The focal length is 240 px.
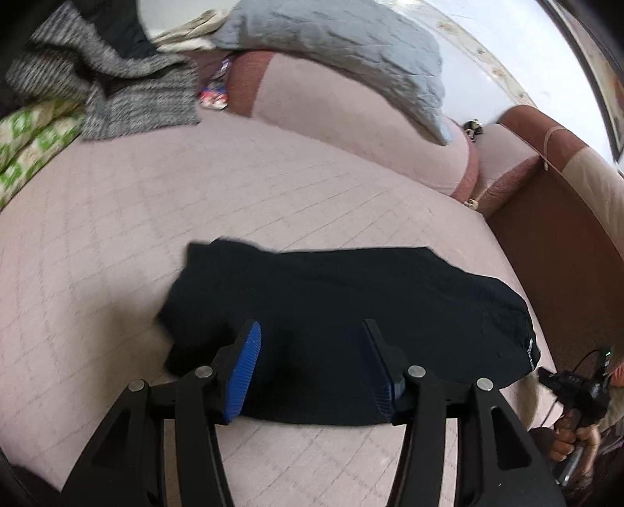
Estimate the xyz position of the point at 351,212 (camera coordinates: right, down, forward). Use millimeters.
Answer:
(61, -69, 340)

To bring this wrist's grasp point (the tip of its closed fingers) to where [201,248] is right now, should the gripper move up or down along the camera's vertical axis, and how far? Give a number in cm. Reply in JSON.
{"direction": "up", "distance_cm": 4.5}

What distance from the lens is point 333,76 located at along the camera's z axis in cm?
44.3

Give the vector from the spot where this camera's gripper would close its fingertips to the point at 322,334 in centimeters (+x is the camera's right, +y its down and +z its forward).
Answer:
(1.0, 2.5, 5.8)

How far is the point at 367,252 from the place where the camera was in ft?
0.95

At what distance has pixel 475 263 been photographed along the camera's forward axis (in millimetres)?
412

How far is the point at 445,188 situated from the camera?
623 millimetres

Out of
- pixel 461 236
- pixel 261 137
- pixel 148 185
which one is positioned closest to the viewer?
pixel 148 185

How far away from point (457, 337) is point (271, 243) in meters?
0.24

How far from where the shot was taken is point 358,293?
9.26 inches

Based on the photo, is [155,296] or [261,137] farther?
[261,137]

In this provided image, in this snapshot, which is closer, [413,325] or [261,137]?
[413,325]

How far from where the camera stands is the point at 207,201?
24.9cm

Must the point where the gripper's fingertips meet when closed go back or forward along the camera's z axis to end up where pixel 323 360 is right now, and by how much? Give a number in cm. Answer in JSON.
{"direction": "forward", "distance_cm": 4.3}

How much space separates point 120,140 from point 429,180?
744 mm

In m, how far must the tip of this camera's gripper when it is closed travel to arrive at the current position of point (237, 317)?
0.07

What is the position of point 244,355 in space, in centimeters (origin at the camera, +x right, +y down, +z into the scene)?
(-2.7, 4.0, 9.1)

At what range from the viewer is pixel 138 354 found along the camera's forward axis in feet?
0.41

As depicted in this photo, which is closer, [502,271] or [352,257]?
[352,257]

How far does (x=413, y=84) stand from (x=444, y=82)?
15.62 inches

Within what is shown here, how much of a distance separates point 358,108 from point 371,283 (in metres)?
0.46

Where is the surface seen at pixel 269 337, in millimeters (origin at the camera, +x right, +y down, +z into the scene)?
(-31, 59, 172)

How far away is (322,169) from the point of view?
39.8 centimetres

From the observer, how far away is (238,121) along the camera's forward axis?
43.0cm

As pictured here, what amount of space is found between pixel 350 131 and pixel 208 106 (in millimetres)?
345

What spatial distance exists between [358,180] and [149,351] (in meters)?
0.41

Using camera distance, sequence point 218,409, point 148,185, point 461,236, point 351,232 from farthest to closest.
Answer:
point 461,236, point 351,232, point 148,185, point 218,409
